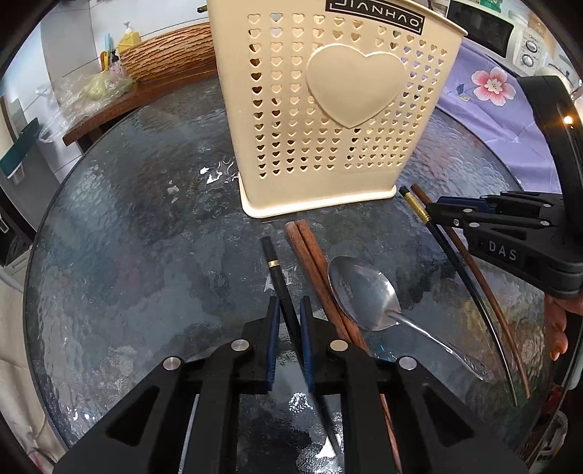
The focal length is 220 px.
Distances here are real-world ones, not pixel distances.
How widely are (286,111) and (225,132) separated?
172 mm

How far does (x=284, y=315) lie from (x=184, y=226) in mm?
104

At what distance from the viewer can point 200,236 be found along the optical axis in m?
0.157

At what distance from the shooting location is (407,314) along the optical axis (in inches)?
5.09

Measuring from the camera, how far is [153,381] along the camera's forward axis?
0.175 ft

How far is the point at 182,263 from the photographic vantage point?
14.5cm

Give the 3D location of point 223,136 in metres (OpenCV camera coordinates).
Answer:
(-0.079, -0.127, 0.230)

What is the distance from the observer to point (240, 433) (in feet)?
0.297

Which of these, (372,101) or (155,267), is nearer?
(372,101)

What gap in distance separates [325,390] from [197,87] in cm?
51.4

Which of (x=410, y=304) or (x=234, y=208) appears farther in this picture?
(x=234, y=208)

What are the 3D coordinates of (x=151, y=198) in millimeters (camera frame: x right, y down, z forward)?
(-132, -44, 178)

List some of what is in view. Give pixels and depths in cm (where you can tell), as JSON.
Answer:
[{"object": "textured glass table", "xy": [109, 226]}, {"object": "basket", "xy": [328, 109], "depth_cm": 9.9}]

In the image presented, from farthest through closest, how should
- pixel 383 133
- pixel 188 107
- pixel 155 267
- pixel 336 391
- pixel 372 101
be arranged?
pixel 188 107 > pixel 155 267 > pixel 383 133 > pixel 372 101 > pixel 336 391

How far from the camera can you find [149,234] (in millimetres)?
157

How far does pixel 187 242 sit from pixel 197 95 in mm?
334

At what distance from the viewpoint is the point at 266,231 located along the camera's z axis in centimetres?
16.1

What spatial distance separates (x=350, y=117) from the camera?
0.347 feet
